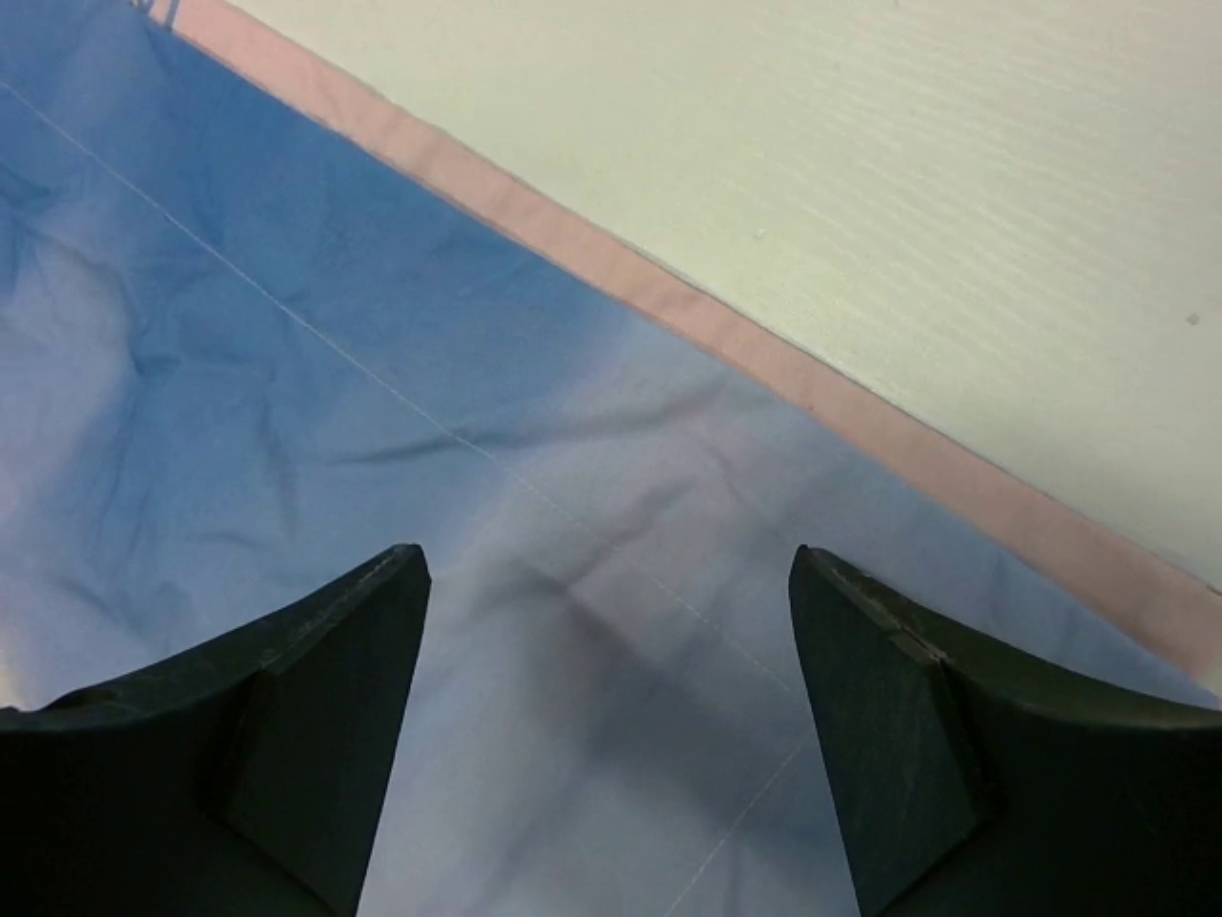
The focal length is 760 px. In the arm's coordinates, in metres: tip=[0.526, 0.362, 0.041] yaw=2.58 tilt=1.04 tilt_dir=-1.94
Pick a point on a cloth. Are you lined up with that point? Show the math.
Cloth: at (287, 344)
Spot straight below the gripper: (637, 561)
Gap right in the image ~ -0.100 m
Gap up in the image ~ 0.061 m
Image right, in the arm's axes = (cos(yaw), sin(yaw)) = (cos(2.58), sin(2.58)) = (-0.846, 0.533)
Image up, in the arm's axes = (-sin(yaw), cos(yaw)) = (-0.533, -0.846)
Move = gap right * image right + gap up * image up = -0.100 * (-0.846, 0.533) + 0.061 * (-0.533, -0.846) = (0.052, -0.105) m
Target = tip + move = (0.526, 0.362) + (0.052, -0.105) = (0.578, 0.257) m
Length of the move = sqrt(0.052**2 + (-0.105)**2) = 0.117 m
Lined up (within 0.02 m)? 0.117 >= 0.02, so no
